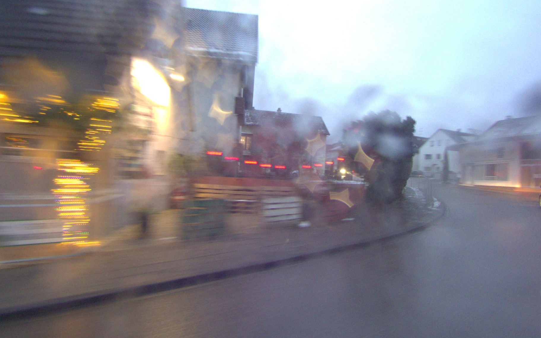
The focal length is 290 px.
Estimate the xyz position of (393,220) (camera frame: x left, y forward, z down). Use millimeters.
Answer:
(-3963, 9292, 1600)

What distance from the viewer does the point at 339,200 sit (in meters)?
9.57

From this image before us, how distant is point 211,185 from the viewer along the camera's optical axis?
34.4 ft

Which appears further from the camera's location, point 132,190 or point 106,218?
point 132,190

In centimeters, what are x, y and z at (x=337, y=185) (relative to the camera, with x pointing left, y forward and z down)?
(-229, 987, 54)

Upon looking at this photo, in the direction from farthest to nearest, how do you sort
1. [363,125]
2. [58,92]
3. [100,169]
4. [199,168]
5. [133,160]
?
[363,125]
[199,168]
[133,160]
[100,169]
[58,92]

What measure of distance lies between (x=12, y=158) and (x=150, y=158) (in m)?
2.90

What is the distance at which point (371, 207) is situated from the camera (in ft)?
36.3

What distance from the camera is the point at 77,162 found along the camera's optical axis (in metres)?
5.28

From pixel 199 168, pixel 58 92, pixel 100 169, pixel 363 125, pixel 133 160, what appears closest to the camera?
pixel 58 92

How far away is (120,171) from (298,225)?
4.66 m

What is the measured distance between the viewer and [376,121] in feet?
36.0

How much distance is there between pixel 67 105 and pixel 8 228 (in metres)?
2.14

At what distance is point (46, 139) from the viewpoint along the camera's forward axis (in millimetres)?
6220

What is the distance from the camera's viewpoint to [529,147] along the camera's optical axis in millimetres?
25853

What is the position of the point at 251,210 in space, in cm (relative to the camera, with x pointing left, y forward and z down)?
(67, 1013, 138)

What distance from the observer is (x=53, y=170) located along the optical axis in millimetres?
6243

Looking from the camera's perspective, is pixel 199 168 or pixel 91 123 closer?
pixel 91 123

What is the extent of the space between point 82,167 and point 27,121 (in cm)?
113

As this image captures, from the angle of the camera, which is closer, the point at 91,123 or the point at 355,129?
the point at 91,123

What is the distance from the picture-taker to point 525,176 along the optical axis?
2600 centimetres

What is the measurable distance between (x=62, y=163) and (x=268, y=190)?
611 cm

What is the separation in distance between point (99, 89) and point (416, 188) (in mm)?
19312
